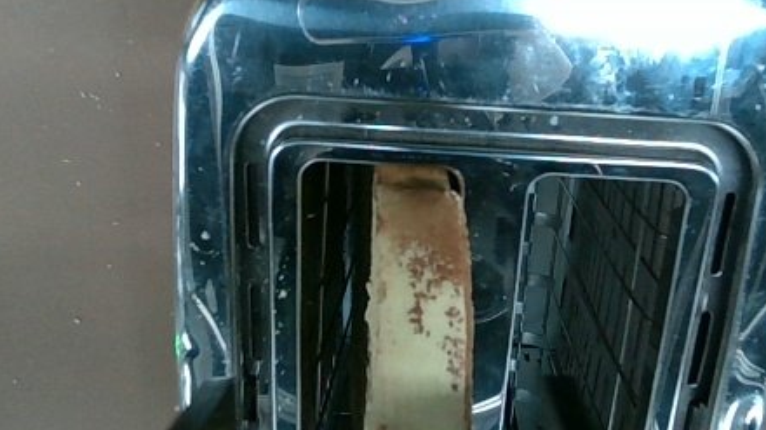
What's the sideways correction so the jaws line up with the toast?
Right by 0.3 inches
